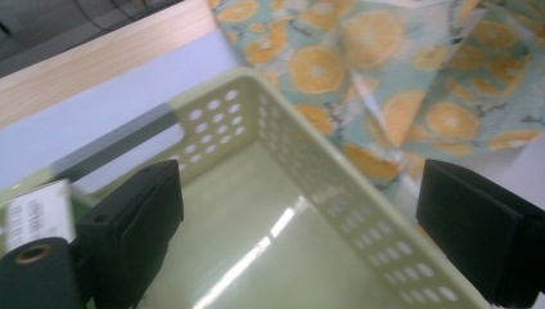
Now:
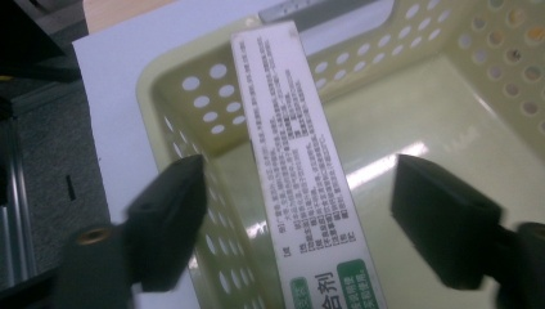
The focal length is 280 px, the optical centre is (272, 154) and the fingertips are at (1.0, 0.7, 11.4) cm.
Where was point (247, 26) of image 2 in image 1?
[38, 181]
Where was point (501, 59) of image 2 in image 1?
[282, 149]
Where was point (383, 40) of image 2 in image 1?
[189, 148]
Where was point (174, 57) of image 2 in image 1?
out of view
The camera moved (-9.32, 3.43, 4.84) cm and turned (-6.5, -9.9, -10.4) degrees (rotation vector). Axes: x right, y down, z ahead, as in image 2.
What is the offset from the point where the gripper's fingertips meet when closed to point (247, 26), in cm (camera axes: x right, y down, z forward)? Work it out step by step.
In image 1: (38, 181)
Lens distortion: small
Without the rotation = (38, 181) rotated by (6.5, 9.9, 10.4) degrees = (111, 114)
Shift in x = 111 - 247 = -136 px
Pixels from centre = 111 - 272 = -161 px
Depth = (focal length * move right - pixels from centre * move ahead) / shift = (280 * (-9.32) - (-161) * 4.84) / (-136) = (-2609.6 - (-779.24)) / (-136) = -1830.36 / (-136) = 13.5 cm
Right of the camera = (x - centre x) * depth / focal length = (247 - 272) * 13.5 / 280 = -1.2 cm
Down from the camera = (y - centre y) * depth / focal length = (26 - 154) * 13.5 / 280 = -6.2 cm
Offset = (right, down, depth) - fingertips = (-1.2, -6.2, 13.5) - (1.0, 0.7, 11.4) = (-2.2, -6.9, 2.1) cm
If I closed now, would that point be between the fingertips? no
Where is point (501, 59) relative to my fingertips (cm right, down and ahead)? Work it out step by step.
In image 1: (282, 149)
Lens distortion: small
Without the rotation = (282, 149) rotated by (6.5, 9.9, 10.4) degrees = (335, 123)
Shift in x = 335 - 501 = -166 px
Pixels from centre = 335 - 272 = 63 px
Depth = (focal length * move right - pixels from centre * move ahead) / shift = (280 * (-9.32) - 63 * 4.84) / (-166) = (-2609.6 - 304.92) / (-166) = -2914.52 / (-166) = 17.6 cm
Right of the camera ≈ 14.6 cm
Down from the camera ≈ -6.0 cm
Offset = (right, down, depth) - fingertips = (14.6, -6.0, 17.6) - (1.0, 0.7, 11.4) = (13.6, -6.7, 6.2) cm
If I closed now, would that point be between the fingertips? no
